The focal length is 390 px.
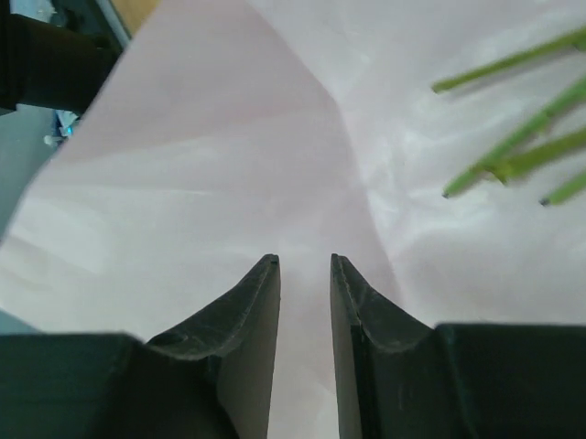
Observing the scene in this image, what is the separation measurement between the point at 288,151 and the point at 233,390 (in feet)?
0.580

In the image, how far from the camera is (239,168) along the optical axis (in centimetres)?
24.1

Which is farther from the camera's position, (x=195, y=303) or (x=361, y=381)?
(x=195, y=303)

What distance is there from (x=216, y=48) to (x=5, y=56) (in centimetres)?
13.8

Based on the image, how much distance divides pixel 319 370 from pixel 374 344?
0.558ft

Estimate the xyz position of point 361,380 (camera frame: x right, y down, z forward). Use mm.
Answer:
(11, 26, 63)

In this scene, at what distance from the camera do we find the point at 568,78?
5.77 inches

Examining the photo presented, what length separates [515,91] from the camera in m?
0.157

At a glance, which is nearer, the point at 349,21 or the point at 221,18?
the point at 349,21

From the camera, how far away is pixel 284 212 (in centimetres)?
22.8

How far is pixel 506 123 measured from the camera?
0.160 metres

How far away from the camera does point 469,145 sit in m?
0.170

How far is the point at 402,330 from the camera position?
77 millimetres

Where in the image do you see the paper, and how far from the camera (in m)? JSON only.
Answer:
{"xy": [223, 165], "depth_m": 0.246}

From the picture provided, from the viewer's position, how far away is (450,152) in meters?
0.175

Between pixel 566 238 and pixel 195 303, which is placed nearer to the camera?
pixel 566 238

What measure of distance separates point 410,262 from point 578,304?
6.9cm

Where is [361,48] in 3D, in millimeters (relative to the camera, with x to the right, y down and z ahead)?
(35, -86, 196)
